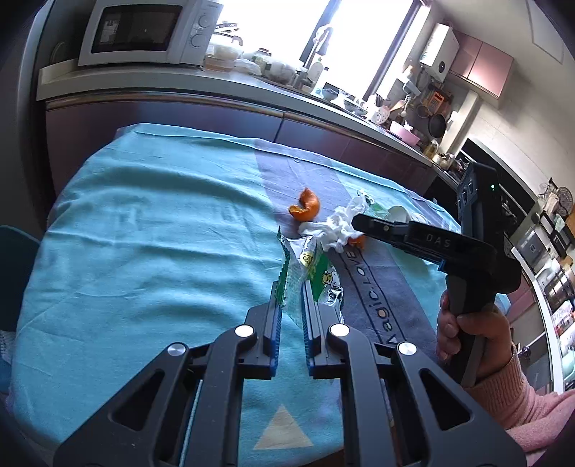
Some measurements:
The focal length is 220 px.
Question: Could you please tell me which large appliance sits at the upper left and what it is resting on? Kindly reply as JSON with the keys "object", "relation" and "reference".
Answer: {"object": "microwave", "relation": "on", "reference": "kitchen counter"}

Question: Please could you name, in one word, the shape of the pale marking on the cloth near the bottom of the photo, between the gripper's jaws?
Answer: Triangle

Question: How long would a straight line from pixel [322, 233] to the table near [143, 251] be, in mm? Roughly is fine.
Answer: 179 millimeters

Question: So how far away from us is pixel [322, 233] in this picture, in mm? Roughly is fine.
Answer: 240 millimeters

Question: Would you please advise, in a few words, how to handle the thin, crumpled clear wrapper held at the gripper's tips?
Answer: Pinch lightly and lift slowly.

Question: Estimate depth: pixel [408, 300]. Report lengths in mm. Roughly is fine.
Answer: 236 millimeters

